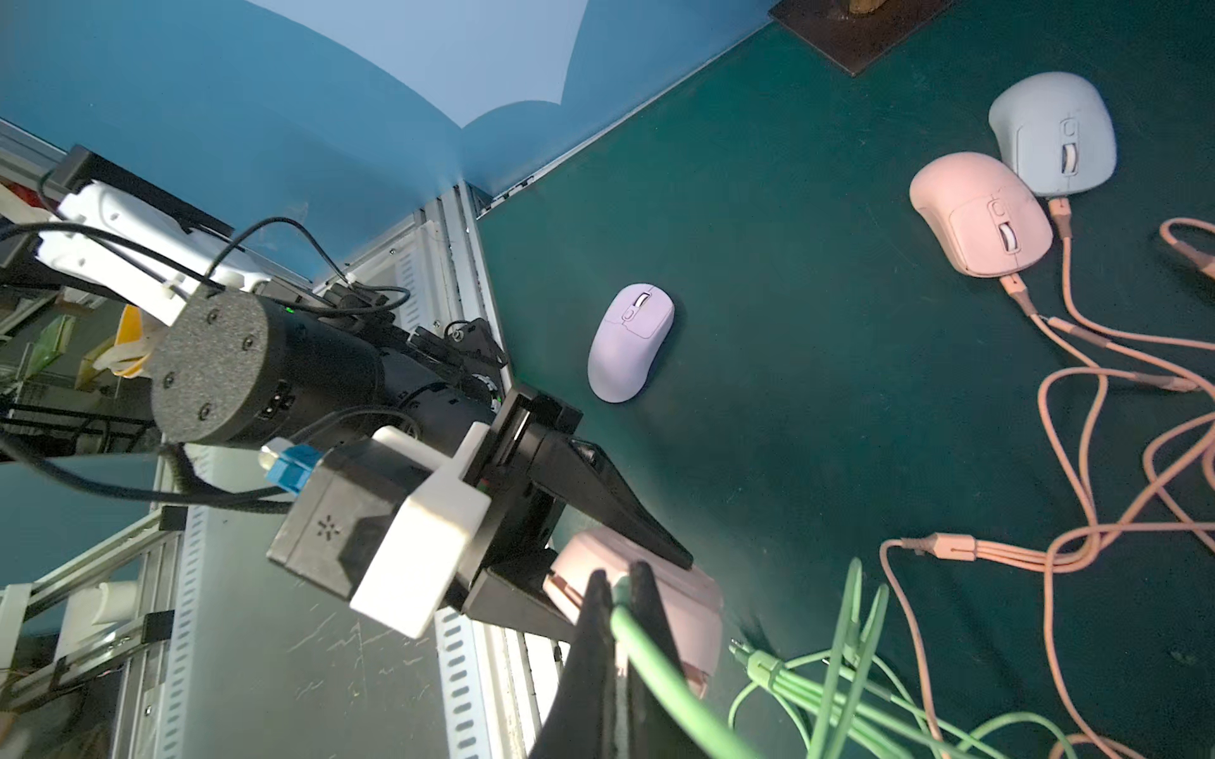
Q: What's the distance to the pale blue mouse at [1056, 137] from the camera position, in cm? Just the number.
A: 32.0
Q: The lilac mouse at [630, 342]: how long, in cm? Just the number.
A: 11.2
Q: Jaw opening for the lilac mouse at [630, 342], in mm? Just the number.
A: 60
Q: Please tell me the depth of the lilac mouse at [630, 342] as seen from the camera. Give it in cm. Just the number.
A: 38.7
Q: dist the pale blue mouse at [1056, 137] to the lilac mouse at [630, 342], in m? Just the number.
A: 0.355
